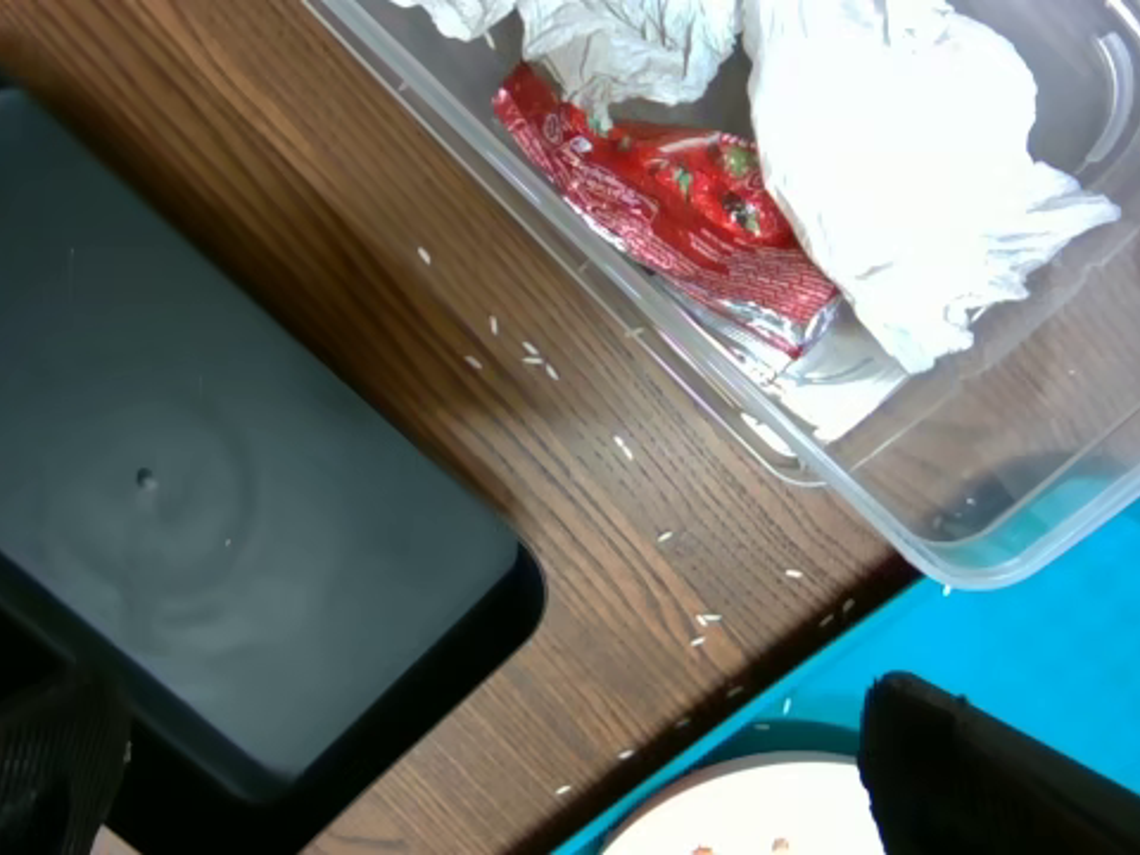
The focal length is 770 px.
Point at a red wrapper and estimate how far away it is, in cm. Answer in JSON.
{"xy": [661, 181], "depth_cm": 23.2}
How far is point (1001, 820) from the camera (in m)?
0.07
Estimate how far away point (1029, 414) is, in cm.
27.4
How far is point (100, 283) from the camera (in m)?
0.28
